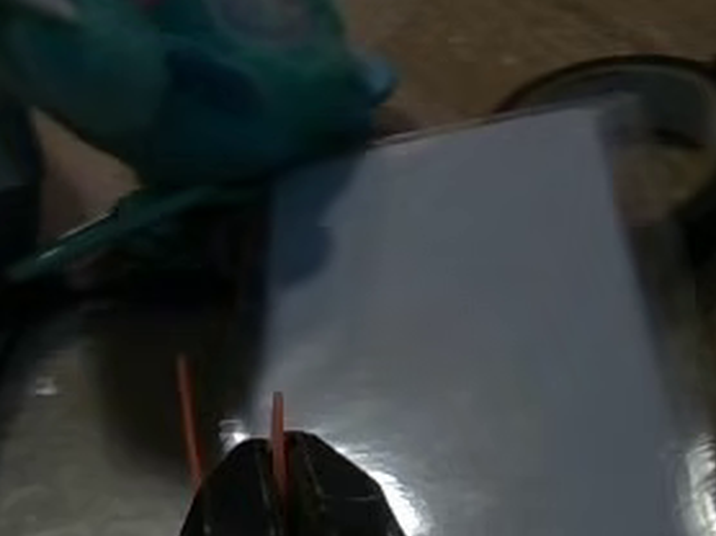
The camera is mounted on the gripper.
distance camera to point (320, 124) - 7.6 in
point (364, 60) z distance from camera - 8.3 in
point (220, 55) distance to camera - 6.9 in
